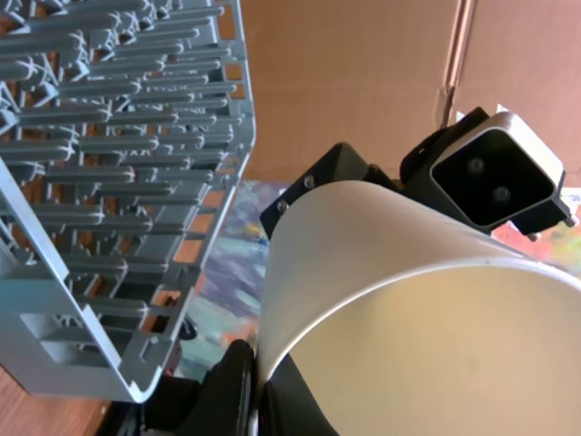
Is the distance from the camera to the spot at pixel (109, 55) smaller than the distance from the camera to the spot at pixel (11, 98)? Format: JSON Answer: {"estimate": false}
Is the distance from the camera to the spot at pixel (3, 19) smaller than the distance from the camera to the spot at pixel (431, 91)? Format: JSON Answer: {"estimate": true}
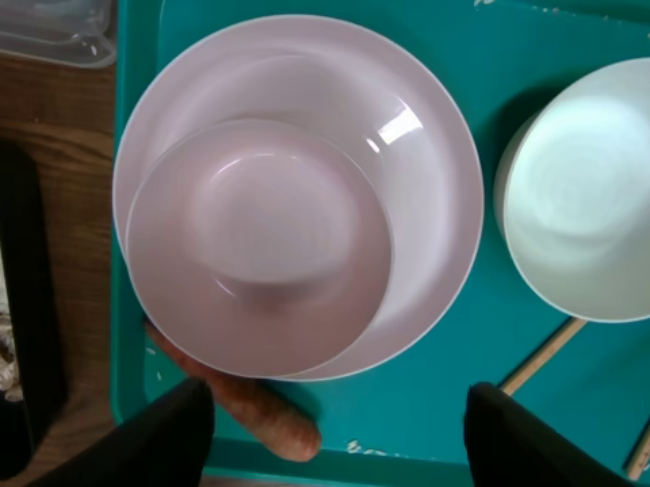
Is the distance from the camera to the spot at pixel (415, 448) smaller than the distance from the camera to the spot at pixel (301, 33)? Format: JSON Answer: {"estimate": false}
